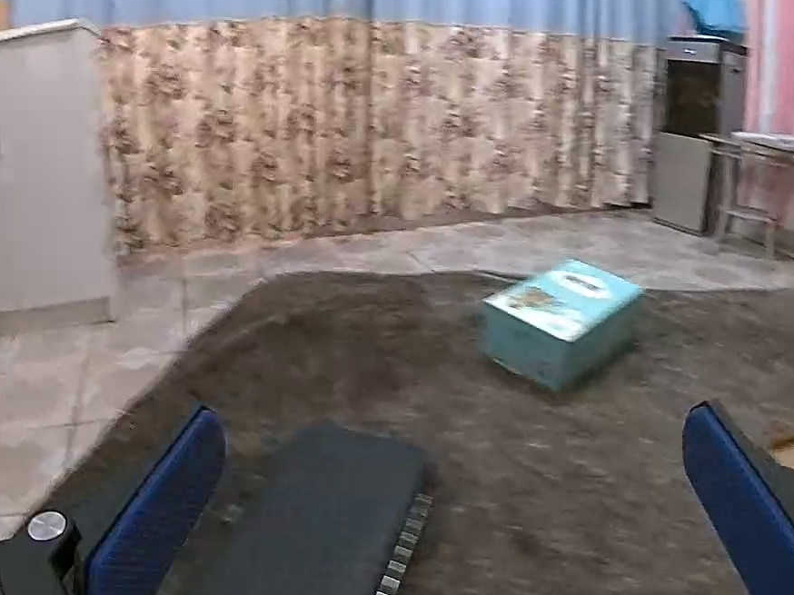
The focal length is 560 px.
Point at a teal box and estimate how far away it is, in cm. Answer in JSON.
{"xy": [552, 327], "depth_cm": 35.9}
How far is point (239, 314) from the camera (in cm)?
44.0
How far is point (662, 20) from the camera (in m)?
2.904
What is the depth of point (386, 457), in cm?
28.1
